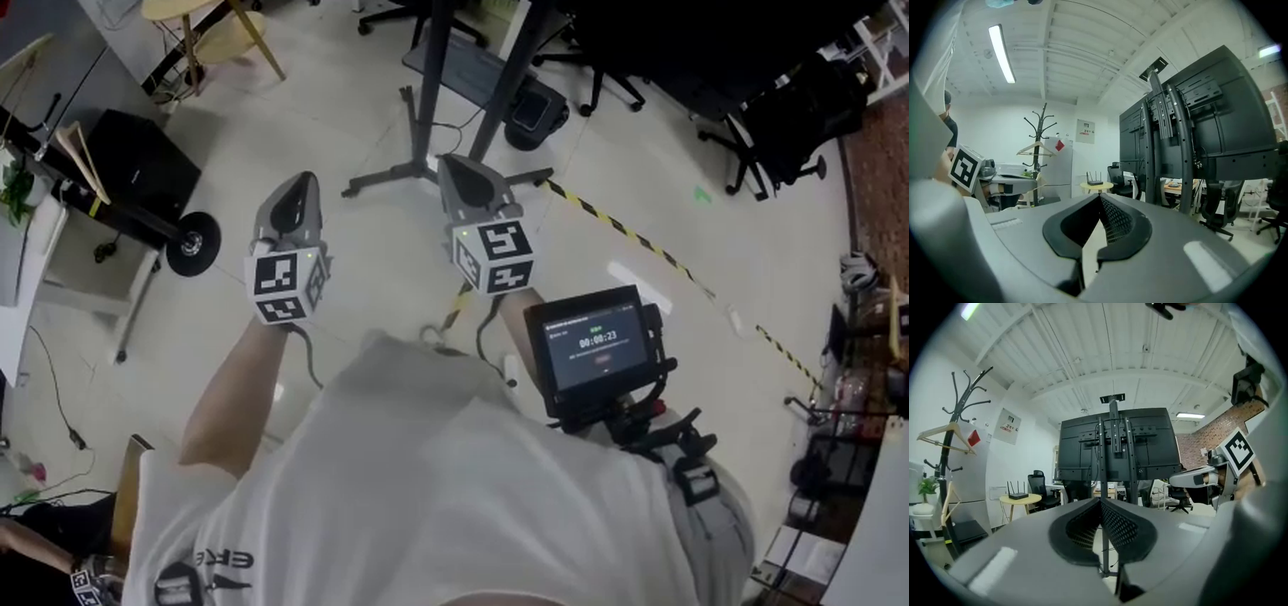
The Euclidean distance from the surface at x=1023, y=438 to the surface at x=1043, y=396 measures 3.4 ft.
In the depth comparison of the surface at x=1104, y=433 and the surface at x=1050, y=429, the closer one is the surface at x=1104, y=433.
Seen from the camera, the surface at x=1023, y=438 lies at a depth of 5.2 ft.
The surface at x=1017, y=454 sits 4.7 ft from the camera.
In this image, the depth of the surface at x=1123, y=383 is roughly 5.2 ft.
Measured in 3D, the distance from the surface at x=1123, y=383 to the surface at x=1040, y=453 is 8.9 ft.
Between the surface at x=1043, y=396 and the surface at x=1040, y=453, the object deeper in the scene is the surface at x=1040, y=453.
